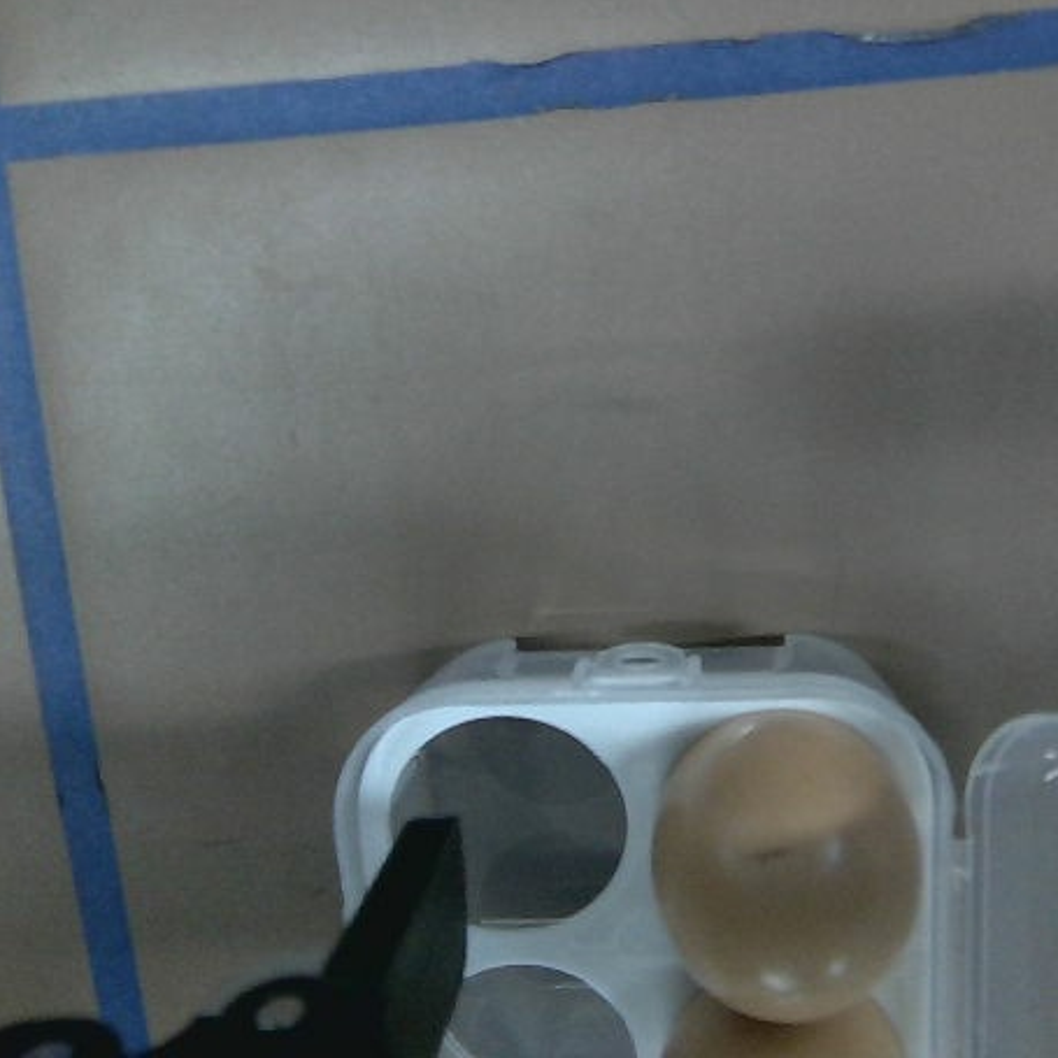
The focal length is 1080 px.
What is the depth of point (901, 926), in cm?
16.3
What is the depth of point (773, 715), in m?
0.177
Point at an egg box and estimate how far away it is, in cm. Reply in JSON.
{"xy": [552, 749], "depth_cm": 20.8}
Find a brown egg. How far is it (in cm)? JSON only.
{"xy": [784, 847], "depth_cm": 15.7}
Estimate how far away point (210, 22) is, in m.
0.198
